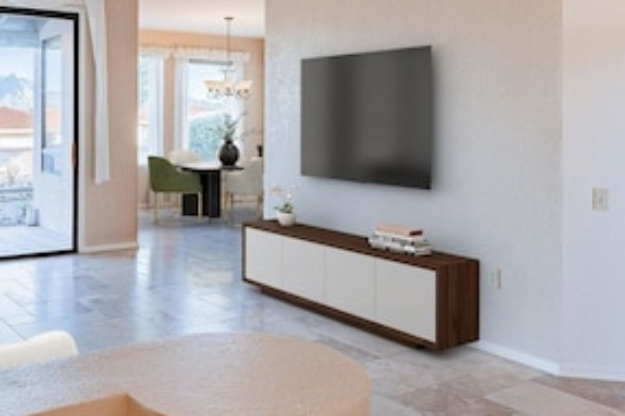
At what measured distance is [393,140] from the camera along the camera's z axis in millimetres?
4666

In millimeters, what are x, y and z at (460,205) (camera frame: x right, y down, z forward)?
(891, -41, 4431)

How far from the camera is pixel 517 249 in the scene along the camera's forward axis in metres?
4.21

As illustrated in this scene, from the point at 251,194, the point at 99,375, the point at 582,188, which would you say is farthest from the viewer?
the point at 251,194

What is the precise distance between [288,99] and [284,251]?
4.37 ft

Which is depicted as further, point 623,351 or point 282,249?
point 282,249

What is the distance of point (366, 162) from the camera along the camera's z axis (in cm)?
485

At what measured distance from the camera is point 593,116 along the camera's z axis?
3.96m

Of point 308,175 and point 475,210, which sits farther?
point 308,175

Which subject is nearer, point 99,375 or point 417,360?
point 99,375

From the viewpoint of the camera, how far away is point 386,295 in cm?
439

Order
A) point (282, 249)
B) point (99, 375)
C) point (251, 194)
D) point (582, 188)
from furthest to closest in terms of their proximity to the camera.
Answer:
point (251, 194)
point (282, 249)
point (582, 188)
point (99, 375)

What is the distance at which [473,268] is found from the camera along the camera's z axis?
431cm

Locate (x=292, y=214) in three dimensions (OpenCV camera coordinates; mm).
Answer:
(-186, 38, 5333)

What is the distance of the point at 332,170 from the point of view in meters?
5.12

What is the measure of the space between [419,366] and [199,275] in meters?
2.45

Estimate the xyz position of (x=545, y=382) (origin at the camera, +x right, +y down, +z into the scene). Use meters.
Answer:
(1.18, 0.89, 3.96)

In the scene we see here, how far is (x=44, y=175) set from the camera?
640 cm

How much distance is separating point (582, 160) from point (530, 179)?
0.28 meters

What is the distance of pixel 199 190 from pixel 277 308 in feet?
13.2

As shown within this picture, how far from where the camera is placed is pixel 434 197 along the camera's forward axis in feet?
15.0

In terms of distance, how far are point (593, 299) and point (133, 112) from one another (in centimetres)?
452

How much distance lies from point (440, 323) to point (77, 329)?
226 cm
